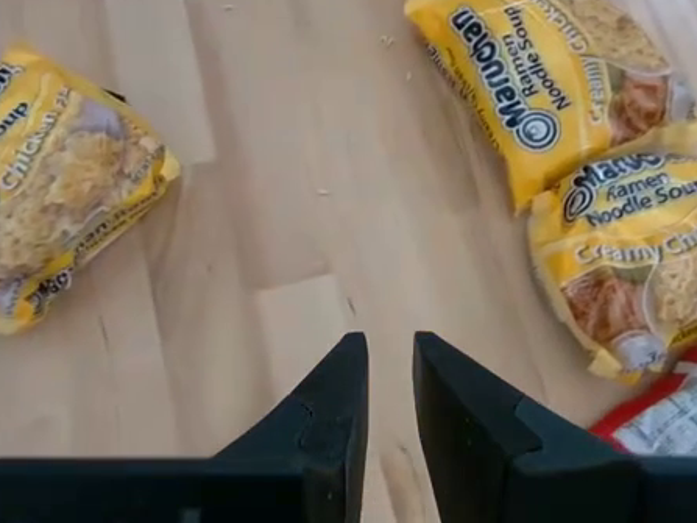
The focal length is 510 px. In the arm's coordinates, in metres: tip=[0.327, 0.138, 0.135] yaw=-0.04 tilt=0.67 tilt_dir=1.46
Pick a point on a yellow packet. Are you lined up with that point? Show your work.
Yellow packet: at (11, 183)
Where the gripper would land if lowered straight down: (351, 393)
Gap right in the picture ~ -0.158 m
Gap up in the picture ~ 0.089 m
Picture right, in the arm's axes = (cos(yaw), sin(yaw)) = (cos(-0.04), sin(-0.04)) = (0.999, -0.040)
Picture up, in the arm's axes = (-sin(yaw), cos(yaw)) = (0.040, 0.999)
Move = gap right * picture right + gap up * picture up = -0.158 * (0.999, -0.040) + 0.089 * (0.040, 0.999) = (-0.154, 0.095) m
Goal = tip + move = (0.327, 0.138) + (-0.154, 0.095) = (0.173, 0.233) m
Length of the move = sqrt((-0.154)**2 + 0.095**2) = 0.181 m
Lined up (within 0.02 m)? 0.181 >= 0.02, so no
